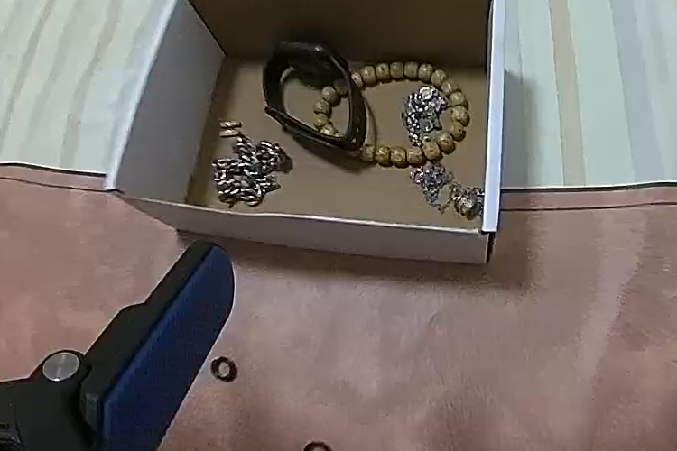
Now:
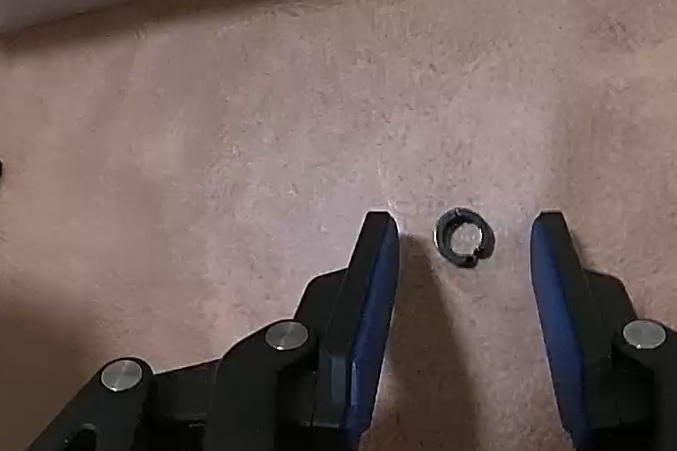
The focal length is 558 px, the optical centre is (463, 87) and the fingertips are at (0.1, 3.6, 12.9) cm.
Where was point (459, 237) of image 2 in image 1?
[538, 445]
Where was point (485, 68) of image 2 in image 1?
[563, 350]
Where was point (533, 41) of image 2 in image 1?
[592, 338]
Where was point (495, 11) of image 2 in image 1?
[573, 316]
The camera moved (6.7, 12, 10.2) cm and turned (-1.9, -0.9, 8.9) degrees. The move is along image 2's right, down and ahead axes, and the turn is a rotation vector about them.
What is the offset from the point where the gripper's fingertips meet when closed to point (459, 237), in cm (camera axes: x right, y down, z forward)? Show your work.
Same point in image 1: (538, 445)
Lens distortion: too large to triangulate
Depth by eye ≈ 13.3 cm
Right of the camera = (x - centre x) × depth / focal length = (459 - 463) × 13.3 / 558 = -0.1 cm
Down from the camera = (y - centre y) × depth / focal length = (237 - 87) × 13.3 / 558 = 3.6 cm
From the fingertips = (right, down, depth) - fingertips = (-0.1, 3.6, 13.3) - (0.1, 3.6, 12.9) = (-0.2, 0.0, 0.4) cm
If I closed now, would that point be between the fingertips? yes
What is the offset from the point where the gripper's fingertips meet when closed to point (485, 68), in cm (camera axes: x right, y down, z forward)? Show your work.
Same point in image 1: (563, 350)
Lens distortion: too large to triangulate
Depth by eye ≈ 15.3 cm
Right of the camera = (x - centre x) × depth / focal length = (485 - 463) × 15.3 / 558 = 0.6 cm
Down from the camera = (y - centre y) × depth / focal length = (68 - 87) × 15.3 / 558 = -0.5 cm
From the fingertips = (right, down, depth) - fingertips = (0.6, -0.5, 15.3) - (0.1, 3.6, 12.9) = (0.5, -4.1, 2.4) cm
If I closed now, would that point be between the fingertips? no
